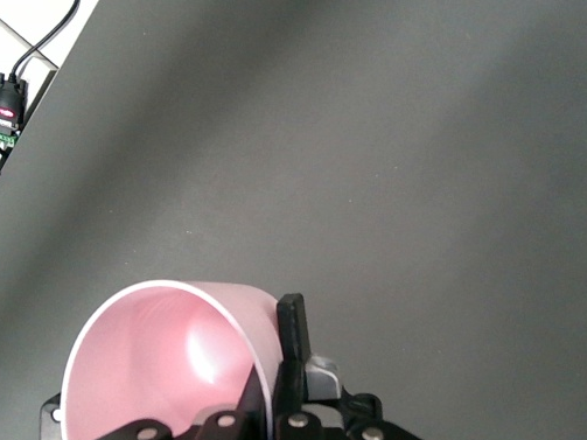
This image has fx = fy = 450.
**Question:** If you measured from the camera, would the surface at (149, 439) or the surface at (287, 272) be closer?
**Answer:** surface at (149, 439)

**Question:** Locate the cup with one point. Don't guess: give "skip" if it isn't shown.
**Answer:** (160, 362)

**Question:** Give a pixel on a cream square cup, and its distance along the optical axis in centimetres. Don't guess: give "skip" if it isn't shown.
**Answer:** skip

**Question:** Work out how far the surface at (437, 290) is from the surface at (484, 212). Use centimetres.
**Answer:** 11

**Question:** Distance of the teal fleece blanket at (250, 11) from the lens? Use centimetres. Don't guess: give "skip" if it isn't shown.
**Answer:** skip

